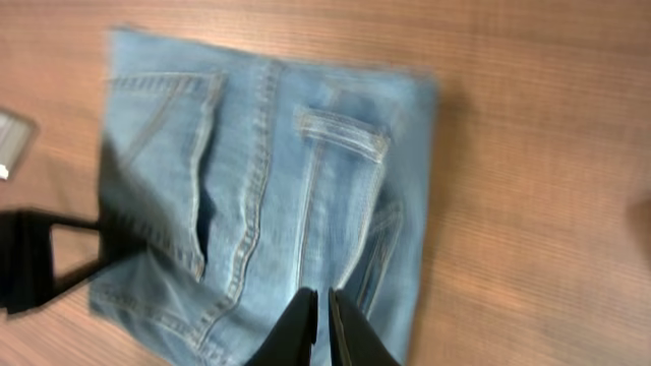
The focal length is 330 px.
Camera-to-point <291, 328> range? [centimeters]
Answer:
6.7 cm
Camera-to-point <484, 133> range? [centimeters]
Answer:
19.8 cm
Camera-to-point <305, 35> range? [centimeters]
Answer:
23.0 cm
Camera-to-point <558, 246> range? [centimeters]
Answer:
18.8 cm
